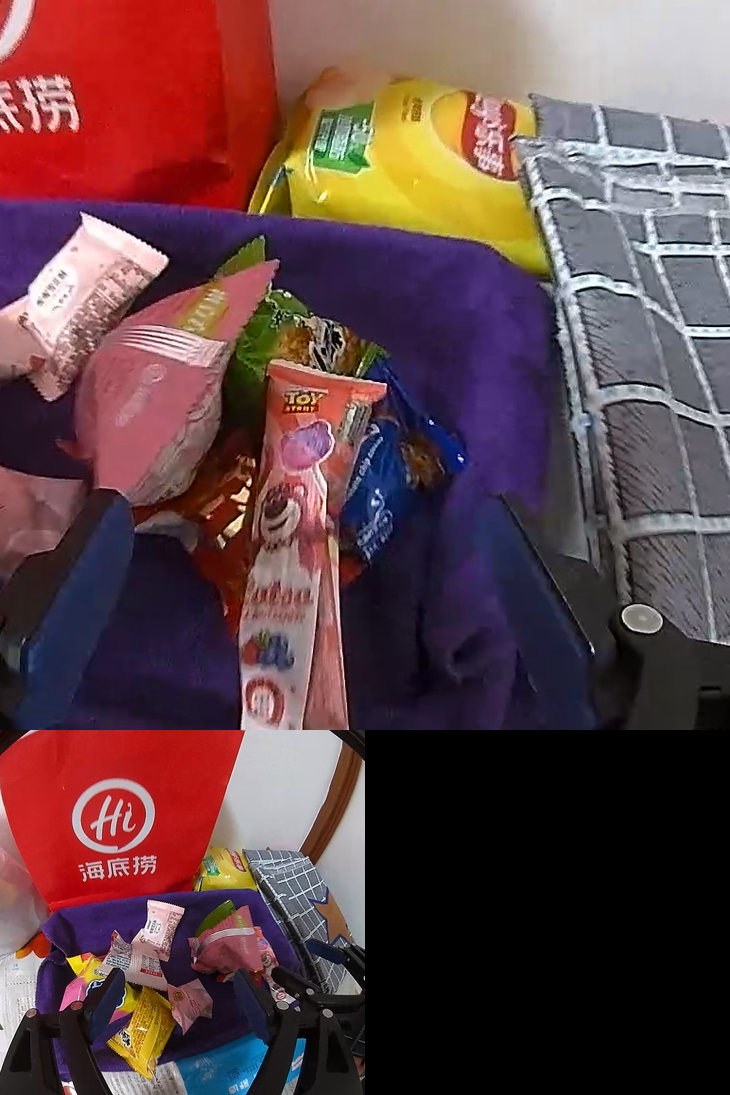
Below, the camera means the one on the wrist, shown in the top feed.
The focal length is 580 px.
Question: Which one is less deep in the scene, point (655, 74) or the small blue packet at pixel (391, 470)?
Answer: the small blue packet at pixel (391, 470)

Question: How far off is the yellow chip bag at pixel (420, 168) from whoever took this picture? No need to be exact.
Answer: 25 cm

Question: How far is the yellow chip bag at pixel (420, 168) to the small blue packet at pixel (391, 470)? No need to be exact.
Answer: 14 cm

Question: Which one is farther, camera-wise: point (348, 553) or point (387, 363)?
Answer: point (387, 363)

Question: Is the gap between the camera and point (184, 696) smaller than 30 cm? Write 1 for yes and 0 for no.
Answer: 1

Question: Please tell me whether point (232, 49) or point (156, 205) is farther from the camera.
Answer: point (156, 205)

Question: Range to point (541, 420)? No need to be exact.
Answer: 20 cm

